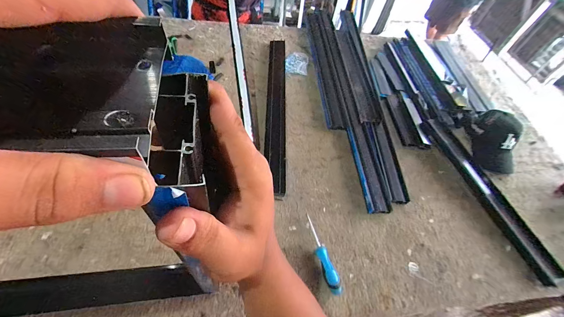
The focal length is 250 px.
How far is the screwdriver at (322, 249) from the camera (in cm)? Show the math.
Edge pixels: (308, 214), (338, 295)
Actual size parallel to the image plane ≈ 22.2 cm
Size in the image = √((338 - 308)² + (295 - 214)²) = 86 px
Depth = focal length × actual size / size in the image = 250 × 22.2 / 86 = 64.5 cm
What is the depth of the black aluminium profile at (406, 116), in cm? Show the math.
Edge pixels: (395, 92), (418, 147)
Actual size parallel to the image plane ≈ 22.5 cm
Size in the image = √((418 - 395)² + (147 - 92)²) = 60 px
Depth = focal length × actual size / size in the image = 250 × 22.5 / 60 = 93.8 cm
